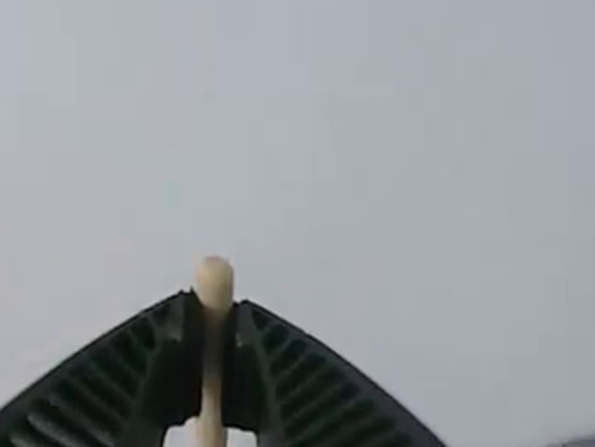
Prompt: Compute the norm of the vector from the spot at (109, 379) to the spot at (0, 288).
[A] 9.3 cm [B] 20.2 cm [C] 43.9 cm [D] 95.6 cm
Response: [C] 43.9 cm

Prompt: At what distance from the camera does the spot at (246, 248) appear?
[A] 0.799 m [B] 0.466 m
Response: [B] 0.466 m

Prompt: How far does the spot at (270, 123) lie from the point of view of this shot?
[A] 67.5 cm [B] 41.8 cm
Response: [B] 41.8 cm

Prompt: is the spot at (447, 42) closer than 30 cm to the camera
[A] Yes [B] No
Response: [B] No

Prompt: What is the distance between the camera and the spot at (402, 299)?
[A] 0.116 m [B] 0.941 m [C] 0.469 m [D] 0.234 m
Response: [C] 0.469 m

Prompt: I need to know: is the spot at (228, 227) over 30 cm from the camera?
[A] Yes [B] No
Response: [A] Yes

